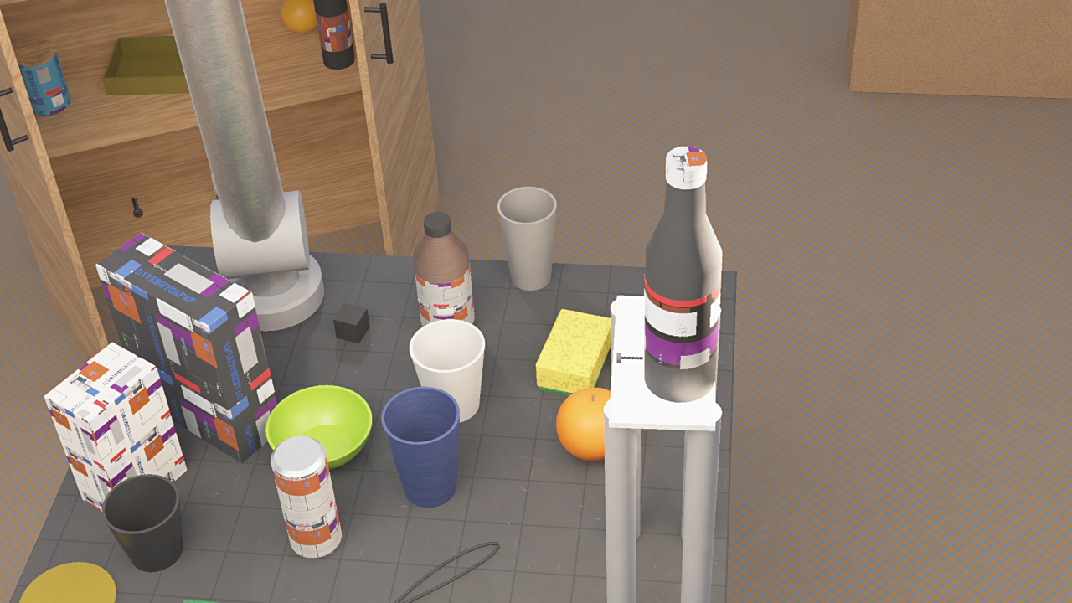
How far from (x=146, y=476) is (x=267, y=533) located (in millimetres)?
138

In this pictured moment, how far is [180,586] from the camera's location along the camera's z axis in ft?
5.07

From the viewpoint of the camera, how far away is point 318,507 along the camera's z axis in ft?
4.96

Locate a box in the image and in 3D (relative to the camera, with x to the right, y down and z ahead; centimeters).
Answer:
(193,342), at (-34.8, 4.1, 156.2)

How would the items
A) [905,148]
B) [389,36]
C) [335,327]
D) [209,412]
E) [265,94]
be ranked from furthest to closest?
[905,148]
[265,94]
[389,36]
[335,327]
[209,412]

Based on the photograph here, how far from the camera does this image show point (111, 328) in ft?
9.48

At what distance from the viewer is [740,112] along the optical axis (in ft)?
10.85

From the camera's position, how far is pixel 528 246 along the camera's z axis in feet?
5.88

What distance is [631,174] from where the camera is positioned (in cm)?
316.6

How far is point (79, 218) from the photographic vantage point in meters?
3.11

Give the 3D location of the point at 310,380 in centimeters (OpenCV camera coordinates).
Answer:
(-25.7, 9.0, 175.2)

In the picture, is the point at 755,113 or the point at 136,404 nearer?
the point at 136,404

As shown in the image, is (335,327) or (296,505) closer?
(296,505)

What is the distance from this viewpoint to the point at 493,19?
3616 millimetres

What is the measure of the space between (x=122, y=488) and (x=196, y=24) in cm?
46.9

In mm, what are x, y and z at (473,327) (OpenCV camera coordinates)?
(-68, 29, 1671)

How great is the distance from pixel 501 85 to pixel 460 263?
5.778 feet

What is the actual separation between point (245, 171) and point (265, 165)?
0.076 ft
